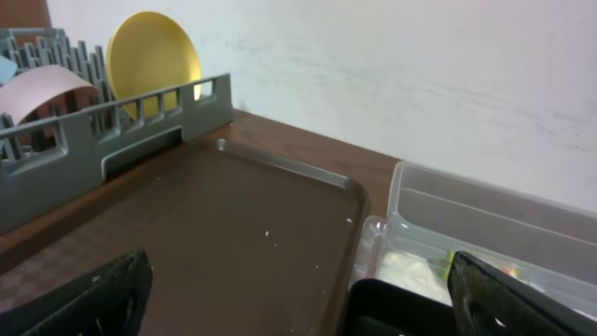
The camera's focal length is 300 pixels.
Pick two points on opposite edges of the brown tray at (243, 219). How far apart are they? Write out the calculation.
Physical size: about 32.5 cm
Edge pixels: (62, 237), (357, 237)
Size in the image = 357 - 62 = 295 px
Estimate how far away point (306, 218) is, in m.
0.395
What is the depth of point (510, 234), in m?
0.345
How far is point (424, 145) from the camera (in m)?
0.579
